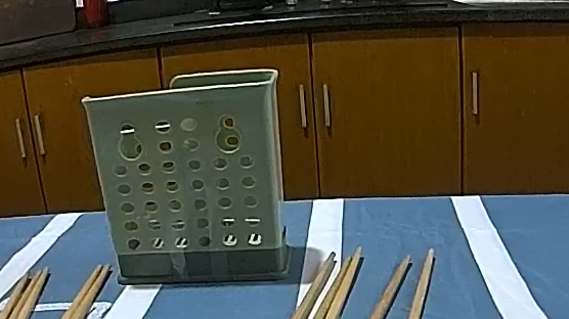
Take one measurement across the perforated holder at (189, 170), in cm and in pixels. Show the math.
Real size ≈ 12.9 cm
Opposite edges: (102, 184), (281, 172)
Size in the image = √((281 − 102)² + (184 − 172)²) = 179 px
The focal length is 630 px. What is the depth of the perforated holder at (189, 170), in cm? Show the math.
Distance from the camera = focal length × real size ÷ size in the image = 630 × 12.9 ÷ 179 = 45.4 cm
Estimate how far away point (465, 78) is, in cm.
150.4
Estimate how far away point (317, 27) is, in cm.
146.2
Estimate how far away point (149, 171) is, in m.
0.43
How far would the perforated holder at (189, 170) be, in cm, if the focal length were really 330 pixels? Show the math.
Distance from the camera = focal length × real size ÷ size in the image = 330 × 12.9 ÷ 179 = 23.8 cm
